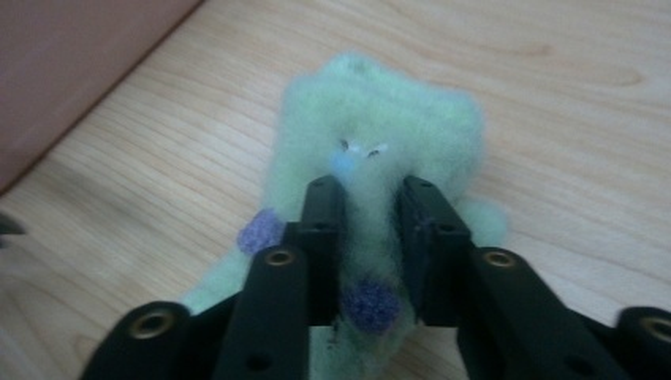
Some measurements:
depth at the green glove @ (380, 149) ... 9.9 cm
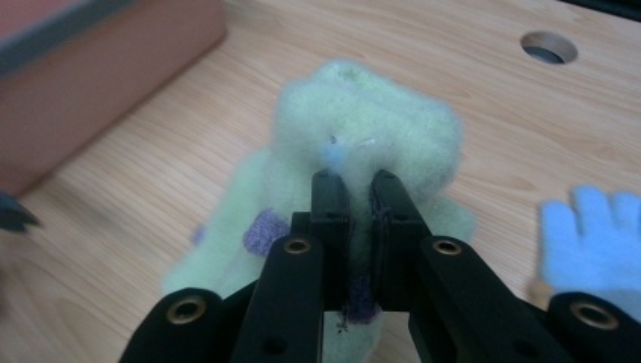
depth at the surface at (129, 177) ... 23.2 cm
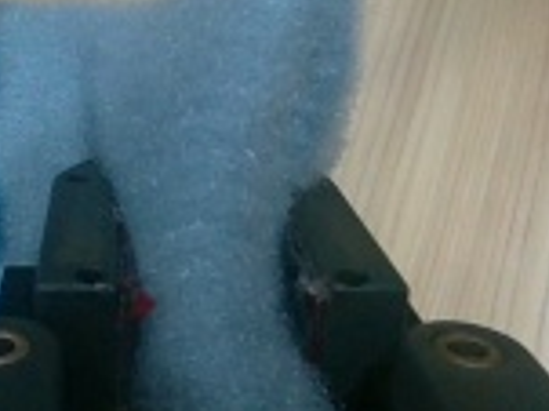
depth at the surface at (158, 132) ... 8.9 cm
